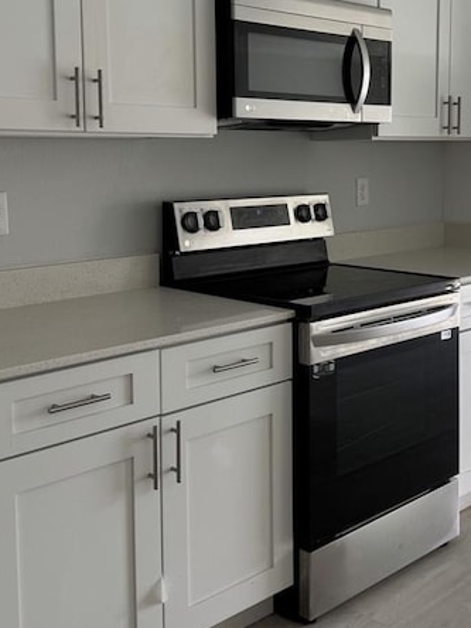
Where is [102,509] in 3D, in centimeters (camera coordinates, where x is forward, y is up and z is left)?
(206, -43, 29)

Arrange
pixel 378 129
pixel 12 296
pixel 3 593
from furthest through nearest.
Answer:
pixel 378 129
pixel 12 296
pixel 3 593

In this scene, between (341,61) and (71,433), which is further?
(341,61)

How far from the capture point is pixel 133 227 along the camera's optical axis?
9.14ft

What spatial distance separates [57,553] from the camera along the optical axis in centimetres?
200

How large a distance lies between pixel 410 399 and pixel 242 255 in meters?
0.74

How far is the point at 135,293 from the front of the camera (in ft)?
8.93

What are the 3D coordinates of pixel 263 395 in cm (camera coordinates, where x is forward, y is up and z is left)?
(237, -21, -8)

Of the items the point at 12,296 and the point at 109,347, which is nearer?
the point at 109,347

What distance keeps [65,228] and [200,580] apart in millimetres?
1046

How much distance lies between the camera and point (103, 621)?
6.95ft

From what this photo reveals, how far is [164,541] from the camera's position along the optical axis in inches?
86.5

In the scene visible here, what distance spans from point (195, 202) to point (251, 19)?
0.63 meters

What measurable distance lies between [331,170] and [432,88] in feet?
1.61

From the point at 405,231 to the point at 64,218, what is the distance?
1.67 metres

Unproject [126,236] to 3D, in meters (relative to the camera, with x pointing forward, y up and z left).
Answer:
(2.77, 0.24, 0.34)

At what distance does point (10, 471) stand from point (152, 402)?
0.37 meters

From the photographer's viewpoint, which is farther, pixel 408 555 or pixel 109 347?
pixel 408 555

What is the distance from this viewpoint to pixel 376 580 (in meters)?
2.71

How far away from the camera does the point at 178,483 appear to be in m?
2.20

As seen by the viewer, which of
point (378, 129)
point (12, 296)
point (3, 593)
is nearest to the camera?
point (3, 593)

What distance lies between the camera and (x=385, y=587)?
276 cm

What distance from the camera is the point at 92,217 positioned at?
268cm
